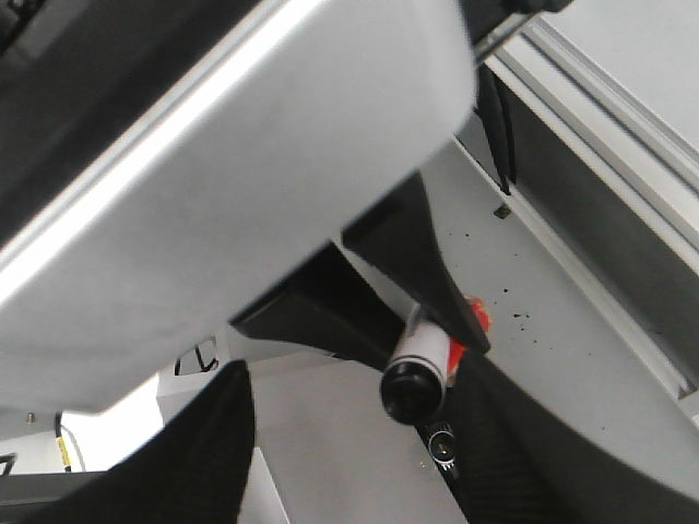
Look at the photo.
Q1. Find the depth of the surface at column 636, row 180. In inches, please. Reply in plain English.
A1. Depth: 13 in.

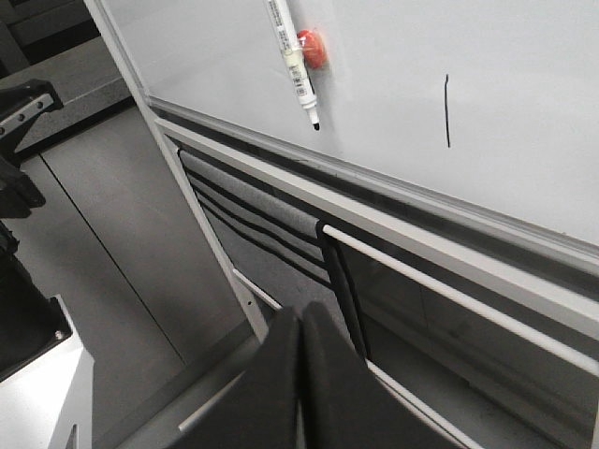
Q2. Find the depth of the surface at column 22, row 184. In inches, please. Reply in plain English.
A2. Depth: 9 in.

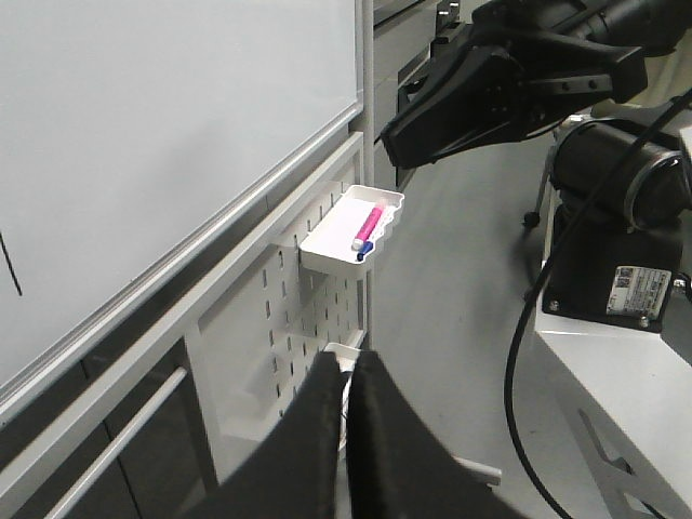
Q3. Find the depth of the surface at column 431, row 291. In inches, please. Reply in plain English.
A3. Depth: 65 in.

